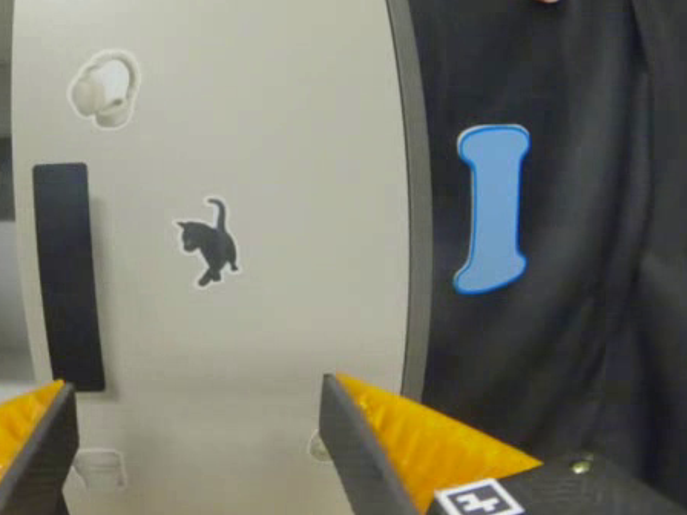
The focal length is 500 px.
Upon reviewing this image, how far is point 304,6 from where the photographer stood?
271 mm

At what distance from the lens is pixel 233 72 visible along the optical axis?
265 mm

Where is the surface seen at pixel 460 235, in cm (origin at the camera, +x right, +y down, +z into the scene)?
(18.9, -3.4, 77.3)

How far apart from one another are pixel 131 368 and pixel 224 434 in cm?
8.4

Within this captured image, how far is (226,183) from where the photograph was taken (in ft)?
0.906

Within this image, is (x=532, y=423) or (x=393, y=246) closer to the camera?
(x=393, y=246)

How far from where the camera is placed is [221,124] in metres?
0.269

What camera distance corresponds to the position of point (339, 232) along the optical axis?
305mm

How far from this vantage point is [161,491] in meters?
0.308

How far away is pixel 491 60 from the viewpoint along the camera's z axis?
703 mm

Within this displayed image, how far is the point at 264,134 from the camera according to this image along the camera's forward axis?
27.8 centimetres

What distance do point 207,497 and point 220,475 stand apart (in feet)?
0.088

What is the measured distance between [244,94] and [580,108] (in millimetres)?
717

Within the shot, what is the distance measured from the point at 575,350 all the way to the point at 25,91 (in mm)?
1013

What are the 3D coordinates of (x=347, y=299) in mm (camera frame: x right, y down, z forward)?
(3, 31, 315)

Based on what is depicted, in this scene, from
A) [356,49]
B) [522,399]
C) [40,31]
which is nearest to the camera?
[40,31]

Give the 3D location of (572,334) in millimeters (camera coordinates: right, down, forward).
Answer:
(464, 184, 897)

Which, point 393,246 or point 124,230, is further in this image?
point 393,246

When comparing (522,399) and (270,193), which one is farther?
(522,399)

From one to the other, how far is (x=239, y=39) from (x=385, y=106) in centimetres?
10.4

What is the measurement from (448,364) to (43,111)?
0.775 m

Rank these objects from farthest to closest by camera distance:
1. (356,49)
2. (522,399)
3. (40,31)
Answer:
(522,399) → (356,49) → (40,31)

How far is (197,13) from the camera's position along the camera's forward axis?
0.250 m
